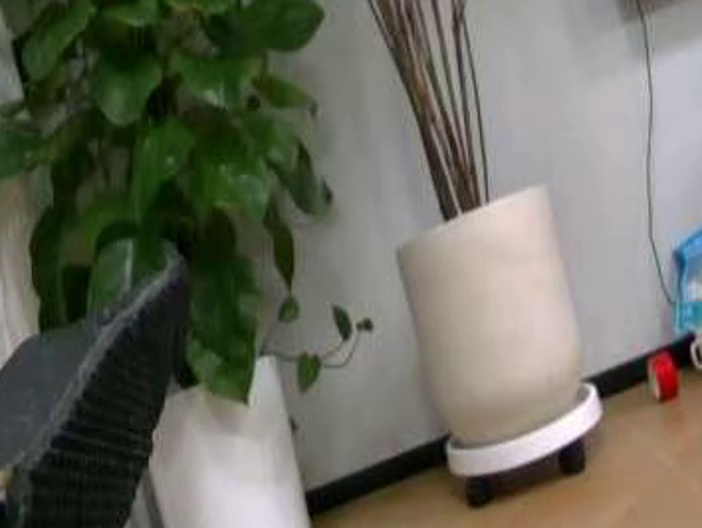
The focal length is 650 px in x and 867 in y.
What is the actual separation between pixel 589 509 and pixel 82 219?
1.199m

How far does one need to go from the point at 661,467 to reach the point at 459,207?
0.673 metres

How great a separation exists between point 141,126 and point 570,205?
123.7 centimetres

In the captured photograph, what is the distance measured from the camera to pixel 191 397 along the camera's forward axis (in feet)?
5.065

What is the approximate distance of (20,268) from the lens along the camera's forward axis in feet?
5.441

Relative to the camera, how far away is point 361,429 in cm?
202.4

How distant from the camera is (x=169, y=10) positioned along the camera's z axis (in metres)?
1.548

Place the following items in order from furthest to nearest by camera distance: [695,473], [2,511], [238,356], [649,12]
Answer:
[649,12] > [238,356] > [695,473] > [2,511]

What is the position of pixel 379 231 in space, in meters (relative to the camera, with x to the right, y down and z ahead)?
(0.097, -0.076, 2.026)

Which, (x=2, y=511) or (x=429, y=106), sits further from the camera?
(x=429, y=106)

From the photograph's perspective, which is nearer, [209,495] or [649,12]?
[209,495]

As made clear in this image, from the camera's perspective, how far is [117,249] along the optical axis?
148.1 centimetres

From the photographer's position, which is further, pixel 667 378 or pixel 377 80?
pixel 377 80

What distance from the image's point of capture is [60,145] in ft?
5.038

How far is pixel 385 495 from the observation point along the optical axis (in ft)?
6.294

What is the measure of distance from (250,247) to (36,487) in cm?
198.5

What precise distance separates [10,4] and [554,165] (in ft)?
5.068

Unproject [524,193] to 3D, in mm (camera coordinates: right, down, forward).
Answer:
(405, -122, 1457)

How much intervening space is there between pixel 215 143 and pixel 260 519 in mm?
683

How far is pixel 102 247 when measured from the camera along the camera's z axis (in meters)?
1.478

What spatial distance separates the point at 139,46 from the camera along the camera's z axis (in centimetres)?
155.9

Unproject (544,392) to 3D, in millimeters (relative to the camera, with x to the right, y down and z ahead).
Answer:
(443, 219, 1423)

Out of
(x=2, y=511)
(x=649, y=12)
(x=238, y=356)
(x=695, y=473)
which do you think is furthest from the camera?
(x=649, y=12)
